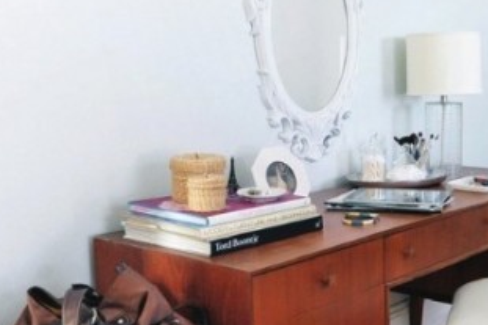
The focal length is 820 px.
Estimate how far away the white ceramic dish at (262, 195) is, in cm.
188.4
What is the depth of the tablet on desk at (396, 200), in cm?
210.7
